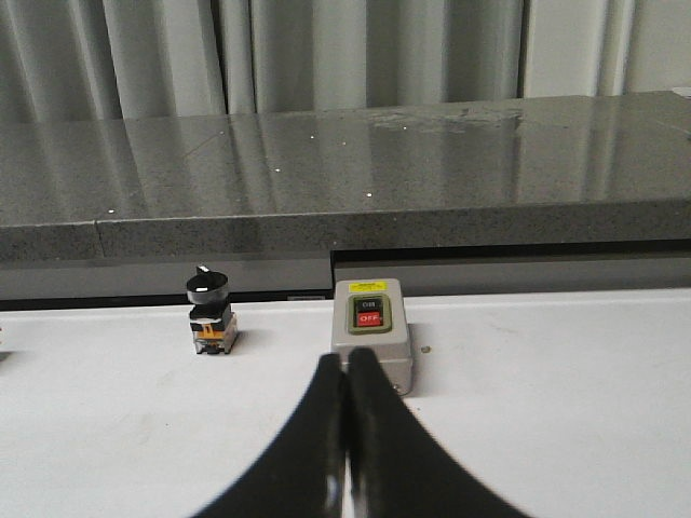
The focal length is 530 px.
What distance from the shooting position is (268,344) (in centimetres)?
47.7

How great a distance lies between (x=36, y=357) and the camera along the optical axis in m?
0.48

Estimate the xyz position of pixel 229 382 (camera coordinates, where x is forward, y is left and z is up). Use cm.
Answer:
(42.9, 9.1, -11.0)

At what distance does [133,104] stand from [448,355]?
92.1cm

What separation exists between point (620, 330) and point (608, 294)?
2.60 inches

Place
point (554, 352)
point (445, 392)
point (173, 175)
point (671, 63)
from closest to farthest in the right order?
point (445, 392) → point (554, 352) → point (173, 175) → point (671, 63)

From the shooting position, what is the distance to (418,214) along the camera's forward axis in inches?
19.46

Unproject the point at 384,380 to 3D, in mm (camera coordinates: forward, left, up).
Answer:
(96, -8, -24)

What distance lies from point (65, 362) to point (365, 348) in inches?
10.86

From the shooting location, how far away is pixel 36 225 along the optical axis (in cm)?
51.8

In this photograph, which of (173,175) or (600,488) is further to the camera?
(173,175)

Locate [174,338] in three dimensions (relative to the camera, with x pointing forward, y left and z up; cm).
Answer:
(49.5, 15.5, -8.5)

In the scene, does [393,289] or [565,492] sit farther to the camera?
[393,289]

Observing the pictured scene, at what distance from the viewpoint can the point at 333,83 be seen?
43.62 inches

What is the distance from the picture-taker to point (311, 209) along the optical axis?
1.682ft

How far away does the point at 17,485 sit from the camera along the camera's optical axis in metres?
0.34

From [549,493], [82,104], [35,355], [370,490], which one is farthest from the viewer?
[82,104]

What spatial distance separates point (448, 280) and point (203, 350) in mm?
245

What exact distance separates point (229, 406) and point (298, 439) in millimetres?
347

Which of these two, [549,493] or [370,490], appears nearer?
[370,490]

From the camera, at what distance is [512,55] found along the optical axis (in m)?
1.05

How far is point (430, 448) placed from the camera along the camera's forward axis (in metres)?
0.08

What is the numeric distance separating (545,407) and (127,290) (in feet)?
1.35
